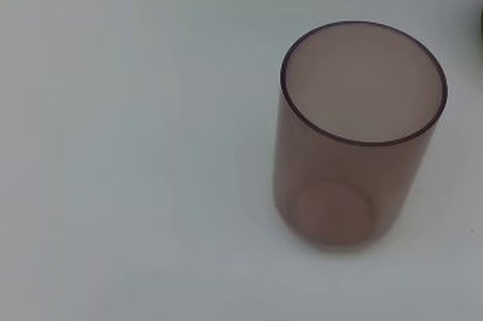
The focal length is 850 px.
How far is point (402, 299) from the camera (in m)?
0.39
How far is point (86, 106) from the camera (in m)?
0.46
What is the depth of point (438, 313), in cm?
38.8
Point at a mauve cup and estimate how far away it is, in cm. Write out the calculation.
Position in the image: (364, 89)
Endpoints: (300, 233), (388, 27)
Size in the image = sqrt((388 - 300)^2 + (233 - 27)^2) = 224 px
Actual size ≈ 10.4 cm
Depth = focal length * actual size / size in the image = 850 * 10.4 / 224 = 39.5 cm
